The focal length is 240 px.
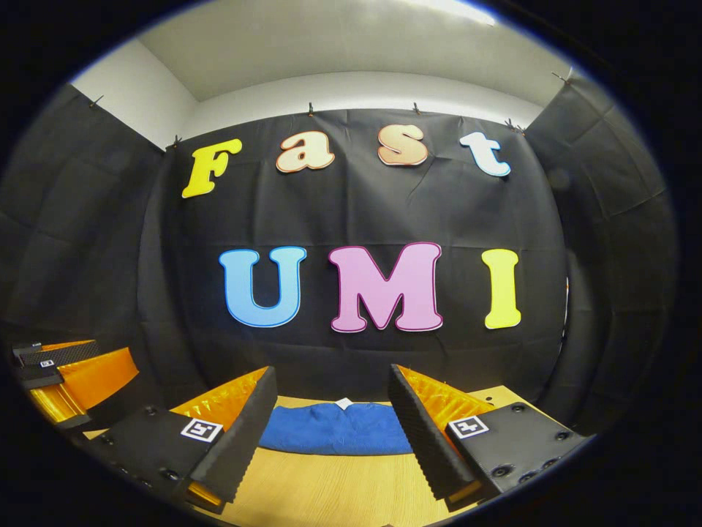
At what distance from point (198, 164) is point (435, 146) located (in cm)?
104.8

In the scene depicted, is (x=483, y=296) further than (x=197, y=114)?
No

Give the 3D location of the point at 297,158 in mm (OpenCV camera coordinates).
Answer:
(-191, -455, 793)

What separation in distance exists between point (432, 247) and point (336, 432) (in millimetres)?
718

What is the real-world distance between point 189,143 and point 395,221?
1087 mm

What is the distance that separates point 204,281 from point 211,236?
7.72 inches

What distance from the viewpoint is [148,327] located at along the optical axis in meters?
0.632

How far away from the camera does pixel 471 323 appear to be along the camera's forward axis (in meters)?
0.710

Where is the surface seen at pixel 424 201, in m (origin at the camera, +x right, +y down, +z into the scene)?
(0.269, -0.251, 0.790)

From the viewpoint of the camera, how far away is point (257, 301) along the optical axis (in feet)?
2.470

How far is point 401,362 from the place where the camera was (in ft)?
2.360

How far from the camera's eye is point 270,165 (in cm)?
79.2

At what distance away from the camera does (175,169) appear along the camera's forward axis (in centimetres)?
80.2

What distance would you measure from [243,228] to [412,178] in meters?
0.650

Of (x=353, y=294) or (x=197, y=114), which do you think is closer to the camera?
(x=353, y=294)

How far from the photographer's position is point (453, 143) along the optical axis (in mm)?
845

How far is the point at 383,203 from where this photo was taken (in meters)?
0.787

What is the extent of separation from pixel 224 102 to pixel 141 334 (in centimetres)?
168.2

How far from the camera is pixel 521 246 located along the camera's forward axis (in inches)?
29.42

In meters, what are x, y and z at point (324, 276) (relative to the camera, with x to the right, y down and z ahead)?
(-0.087, 0.048, 0.764)
